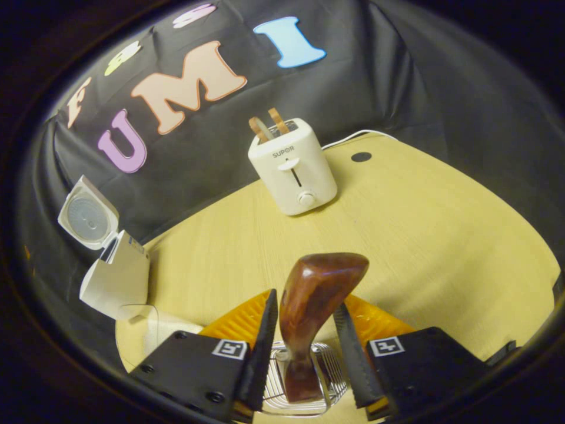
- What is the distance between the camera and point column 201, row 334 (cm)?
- approx. 7.1 cm
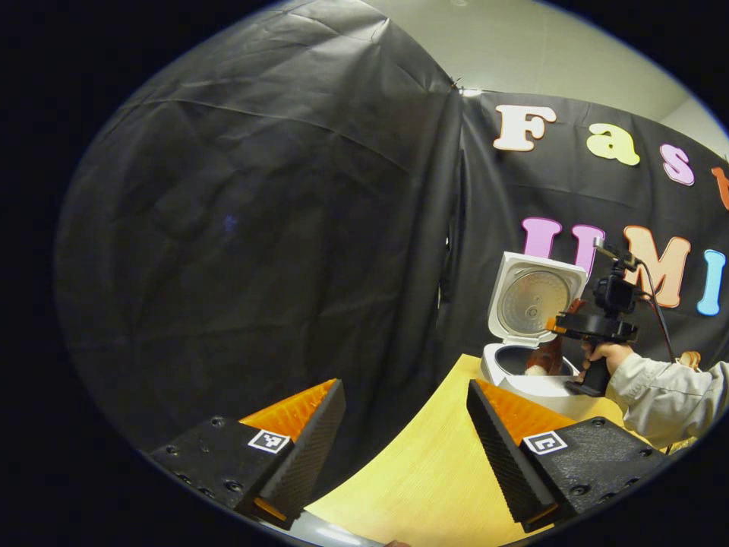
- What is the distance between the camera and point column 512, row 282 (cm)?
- approx. 48.3 cm
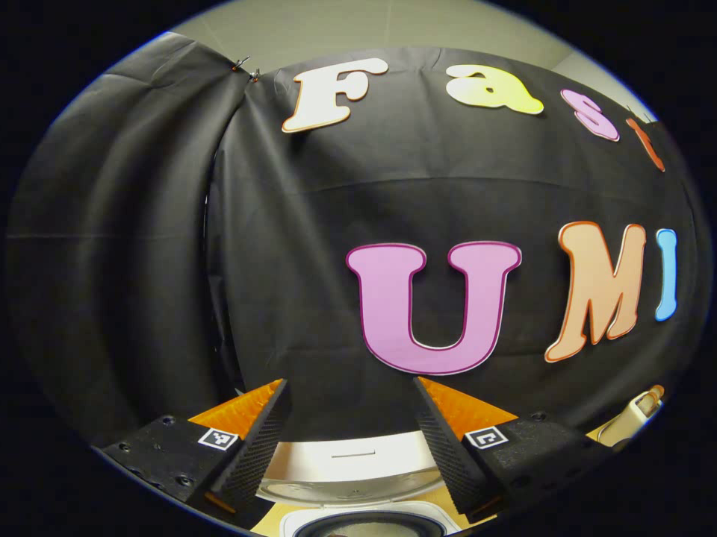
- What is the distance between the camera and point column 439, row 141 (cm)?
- approx. 38.5 cm
